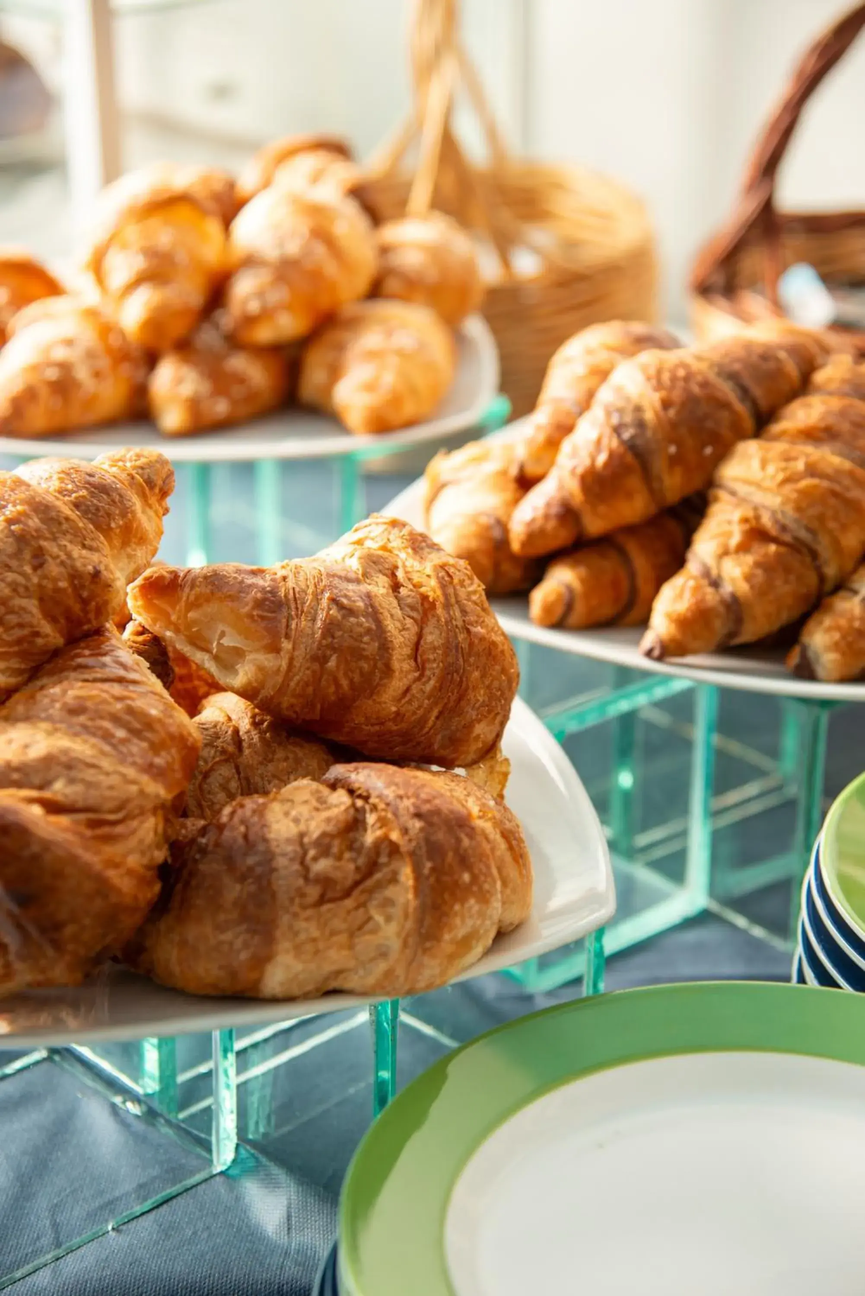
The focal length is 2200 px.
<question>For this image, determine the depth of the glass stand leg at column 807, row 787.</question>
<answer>965 mm</answer>
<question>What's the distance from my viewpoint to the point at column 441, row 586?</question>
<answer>782 mm</answer>
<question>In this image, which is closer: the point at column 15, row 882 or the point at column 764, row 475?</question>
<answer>The point at column 15, row 882</answer>
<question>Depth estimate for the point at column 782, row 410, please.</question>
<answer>1010 mm</answer>
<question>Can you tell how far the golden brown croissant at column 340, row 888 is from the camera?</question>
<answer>692 mm</answer>
